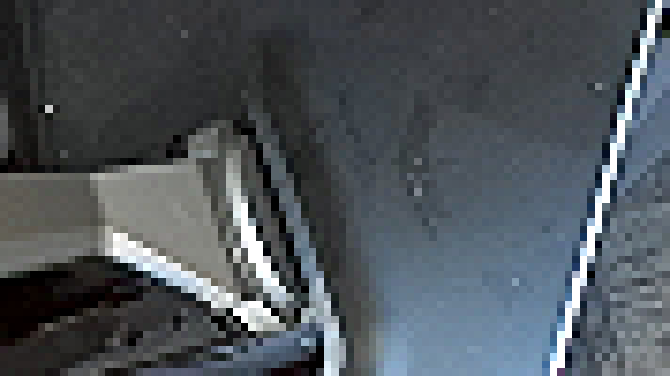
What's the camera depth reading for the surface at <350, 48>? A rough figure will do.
42 centimeters

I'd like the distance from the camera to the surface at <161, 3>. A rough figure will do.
49 centimeters

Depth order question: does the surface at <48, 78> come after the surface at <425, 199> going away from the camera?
yes

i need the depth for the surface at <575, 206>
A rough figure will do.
38 centimeters

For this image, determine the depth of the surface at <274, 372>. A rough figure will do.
44 centimeters

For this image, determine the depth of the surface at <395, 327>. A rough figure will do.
39 centimeters

